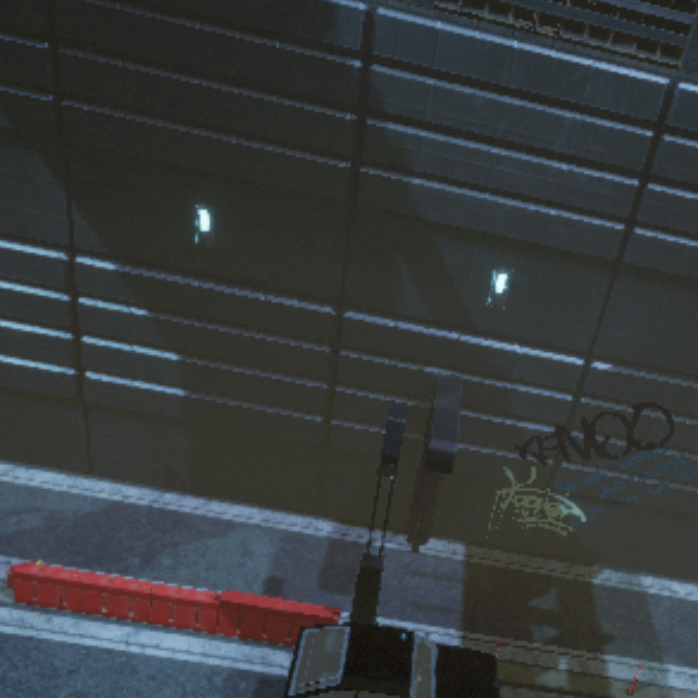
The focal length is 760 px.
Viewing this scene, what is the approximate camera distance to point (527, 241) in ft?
56.1

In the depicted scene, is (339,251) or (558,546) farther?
(558,546)

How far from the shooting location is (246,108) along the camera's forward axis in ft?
56.4

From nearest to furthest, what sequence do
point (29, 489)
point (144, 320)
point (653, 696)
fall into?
point (653, 696)
point (144, 320)
point (29, 489)

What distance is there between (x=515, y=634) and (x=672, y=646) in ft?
13.7

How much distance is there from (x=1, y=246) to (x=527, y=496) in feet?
44.6

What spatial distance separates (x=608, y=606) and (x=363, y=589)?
7.37m

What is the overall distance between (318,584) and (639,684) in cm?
808

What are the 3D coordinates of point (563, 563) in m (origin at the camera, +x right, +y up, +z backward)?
(5.96, -5.96, -19.95)

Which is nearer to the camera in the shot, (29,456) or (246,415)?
(246,415)

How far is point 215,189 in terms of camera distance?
59.4ft

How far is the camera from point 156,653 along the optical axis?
51.6 feet

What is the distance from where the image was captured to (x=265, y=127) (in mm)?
17263

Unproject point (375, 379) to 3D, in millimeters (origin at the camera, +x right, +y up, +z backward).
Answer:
(714, -861, -18876)

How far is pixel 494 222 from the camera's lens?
1709cm

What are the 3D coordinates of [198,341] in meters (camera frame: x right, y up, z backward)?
(-3.39, -0.03, -19.27)

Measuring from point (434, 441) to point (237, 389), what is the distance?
20.1ft

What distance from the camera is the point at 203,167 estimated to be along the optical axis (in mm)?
17786

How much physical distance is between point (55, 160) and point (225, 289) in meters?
4.12

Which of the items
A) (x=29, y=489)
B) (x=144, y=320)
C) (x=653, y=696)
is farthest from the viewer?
(x=29, y=489)

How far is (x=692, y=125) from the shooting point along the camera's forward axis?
51.5ft

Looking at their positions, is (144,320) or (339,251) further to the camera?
(144,320)

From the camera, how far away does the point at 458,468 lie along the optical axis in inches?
763
